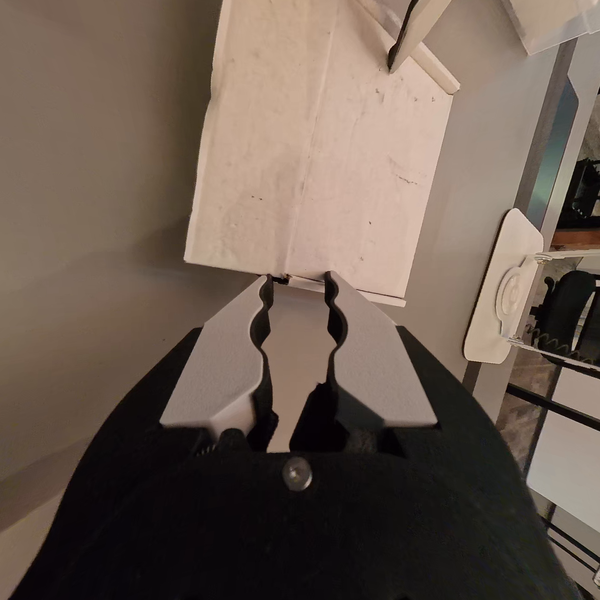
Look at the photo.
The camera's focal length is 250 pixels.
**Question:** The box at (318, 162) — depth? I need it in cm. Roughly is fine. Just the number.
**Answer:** 14

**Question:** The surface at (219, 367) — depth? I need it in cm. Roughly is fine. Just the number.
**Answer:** 8

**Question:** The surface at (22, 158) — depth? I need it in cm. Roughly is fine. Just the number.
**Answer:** 12

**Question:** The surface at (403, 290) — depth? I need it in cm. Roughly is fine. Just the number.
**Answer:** 19

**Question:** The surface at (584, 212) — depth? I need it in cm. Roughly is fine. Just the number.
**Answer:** 147

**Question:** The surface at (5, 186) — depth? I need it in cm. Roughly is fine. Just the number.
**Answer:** 11

